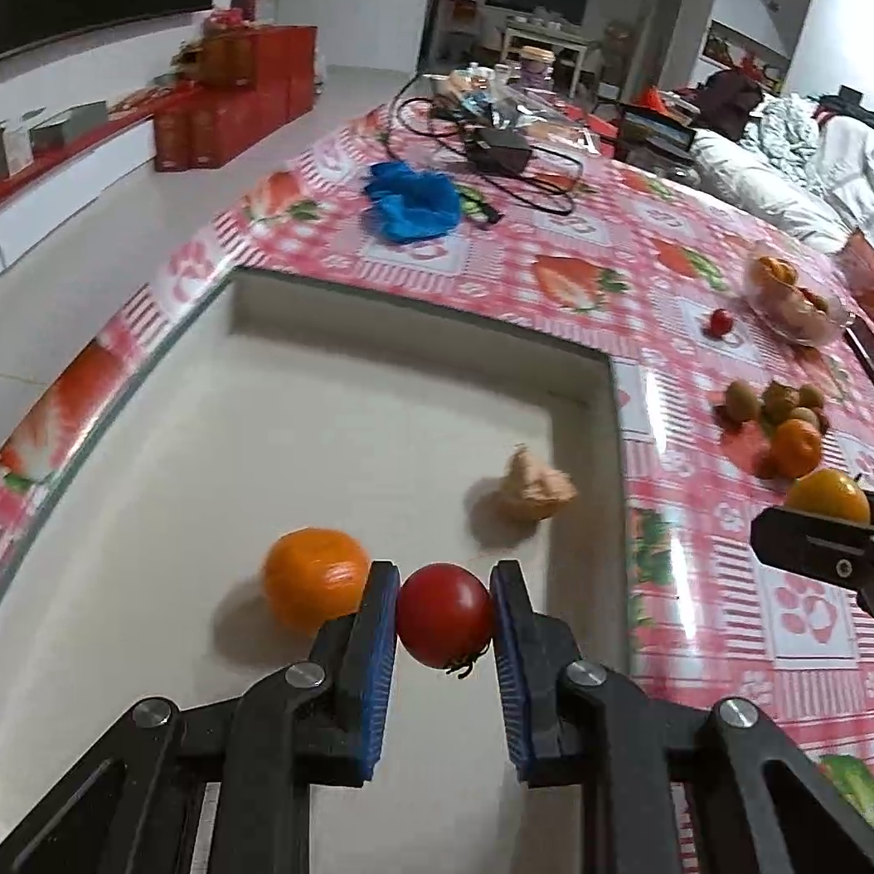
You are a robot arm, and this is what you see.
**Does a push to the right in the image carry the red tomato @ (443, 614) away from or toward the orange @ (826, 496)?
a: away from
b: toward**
b

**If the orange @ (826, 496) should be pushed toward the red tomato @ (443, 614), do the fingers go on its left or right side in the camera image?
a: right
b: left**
a

